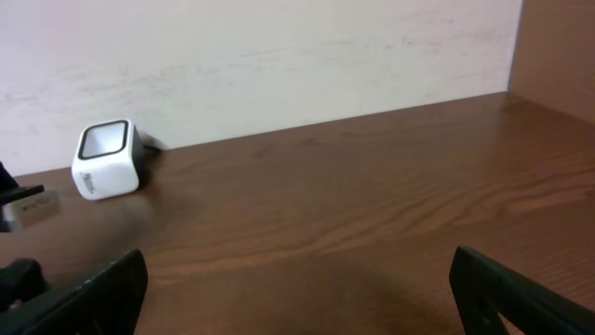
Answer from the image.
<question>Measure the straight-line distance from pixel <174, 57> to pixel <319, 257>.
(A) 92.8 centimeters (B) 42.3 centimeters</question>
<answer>(B) 42.3 centimeters</answer>
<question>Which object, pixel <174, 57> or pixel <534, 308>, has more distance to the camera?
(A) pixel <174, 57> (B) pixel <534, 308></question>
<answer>(A) pixel <174, 57></answer>
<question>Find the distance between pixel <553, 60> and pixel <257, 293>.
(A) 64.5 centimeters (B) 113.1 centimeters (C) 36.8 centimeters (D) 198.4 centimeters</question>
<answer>(A) 64.5 centimeters</answer>
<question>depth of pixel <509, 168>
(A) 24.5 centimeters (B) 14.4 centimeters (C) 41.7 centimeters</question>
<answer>(C) 41.7 centimeters</answer>
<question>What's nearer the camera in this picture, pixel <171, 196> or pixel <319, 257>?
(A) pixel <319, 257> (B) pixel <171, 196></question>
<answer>(A) pixel <319, 257></answer>
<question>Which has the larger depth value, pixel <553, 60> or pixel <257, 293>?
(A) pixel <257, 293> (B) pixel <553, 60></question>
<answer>(B) pixel <553, 60></answer>
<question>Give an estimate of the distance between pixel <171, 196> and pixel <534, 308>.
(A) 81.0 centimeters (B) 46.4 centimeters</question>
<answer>(B) 46.4 centimeters</answer>
